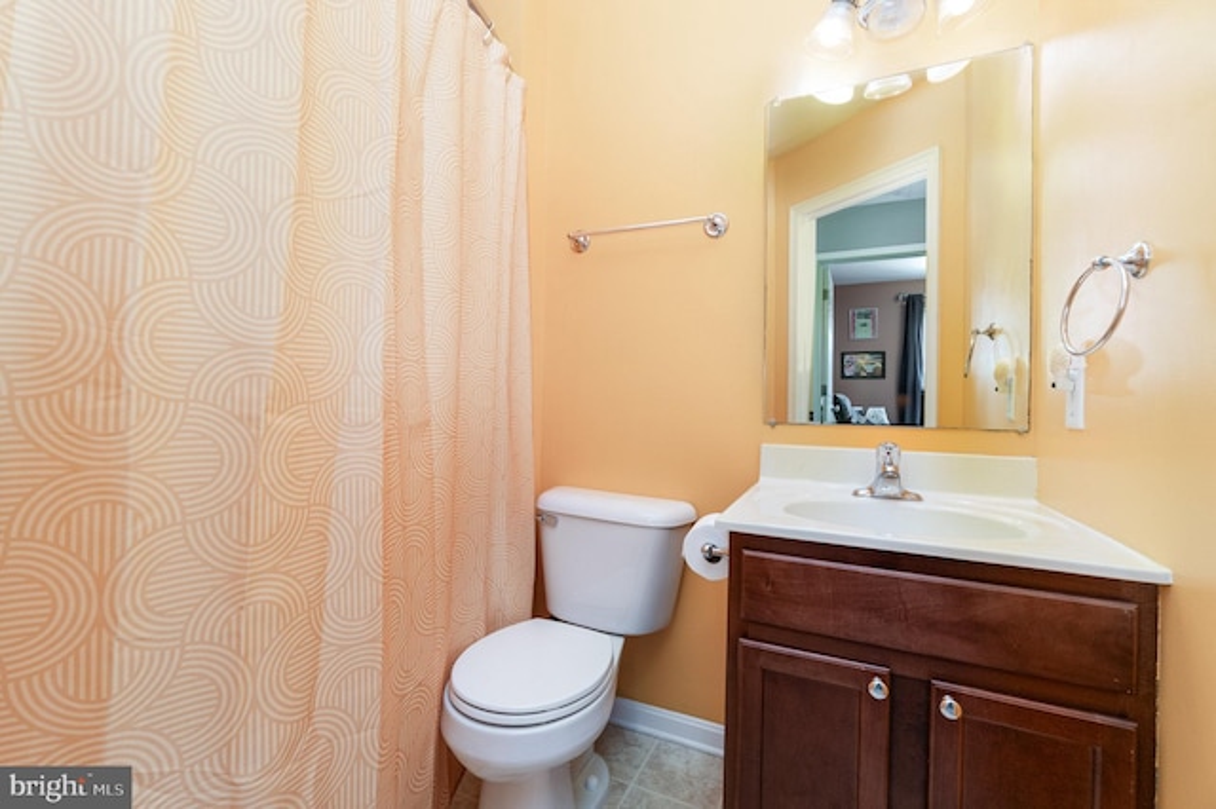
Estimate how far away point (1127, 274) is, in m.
0.754
